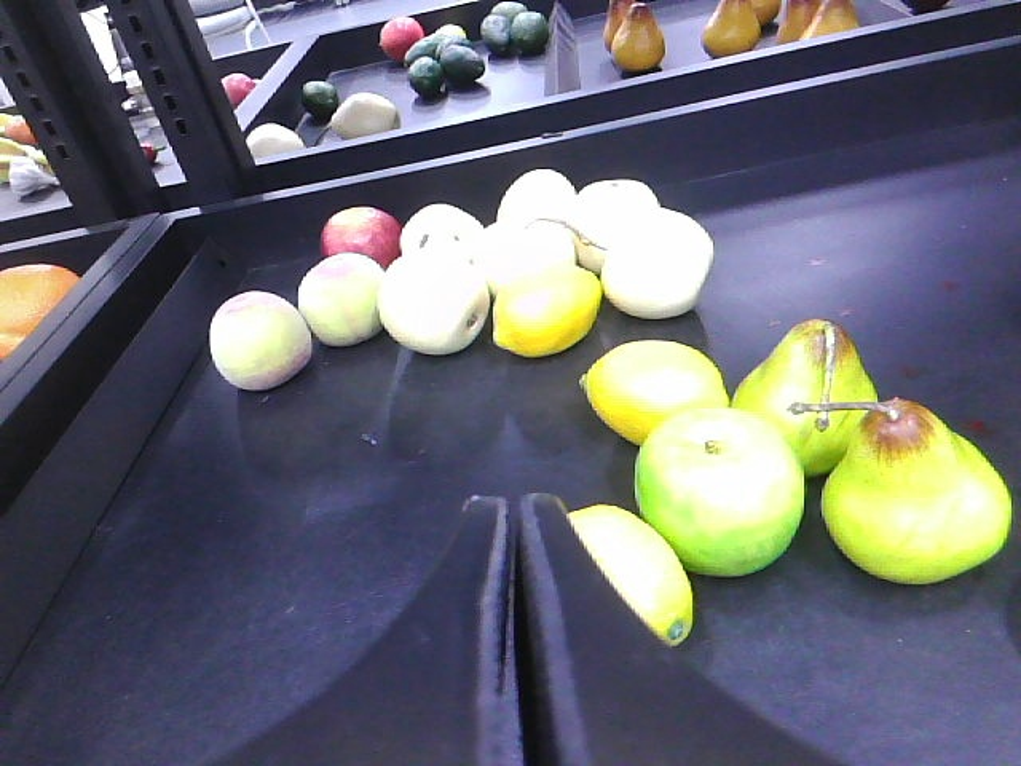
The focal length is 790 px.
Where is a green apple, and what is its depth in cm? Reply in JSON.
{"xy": [718, 474], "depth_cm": 36.4}
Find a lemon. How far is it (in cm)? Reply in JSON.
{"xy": [629, 551], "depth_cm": 35.8}
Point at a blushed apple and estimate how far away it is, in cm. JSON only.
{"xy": [260, 339], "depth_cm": 60.3}
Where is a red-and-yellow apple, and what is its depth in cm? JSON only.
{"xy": [367, 230], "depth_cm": 70.7}
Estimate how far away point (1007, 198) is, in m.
0.643
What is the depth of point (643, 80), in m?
0.856
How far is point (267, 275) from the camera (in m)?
0.822
